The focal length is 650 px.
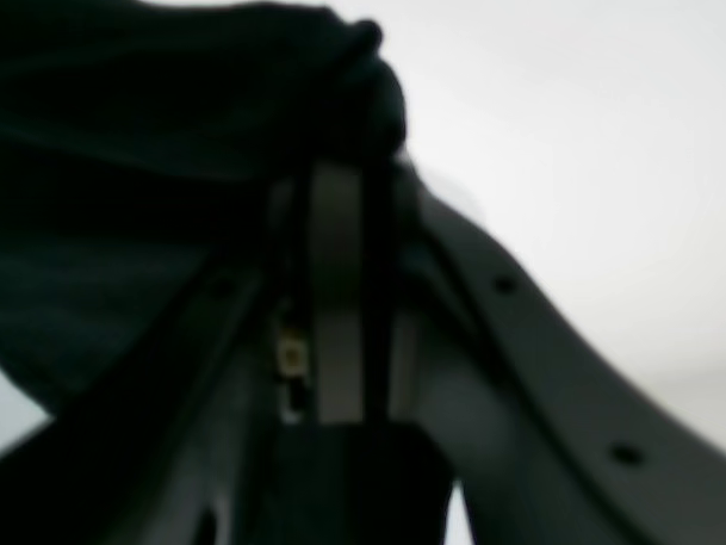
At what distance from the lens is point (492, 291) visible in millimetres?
83

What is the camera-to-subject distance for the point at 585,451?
0.059 m

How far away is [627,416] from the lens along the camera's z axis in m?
0.064

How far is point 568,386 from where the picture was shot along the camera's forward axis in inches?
2.65

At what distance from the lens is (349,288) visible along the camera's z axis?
10.0 cm
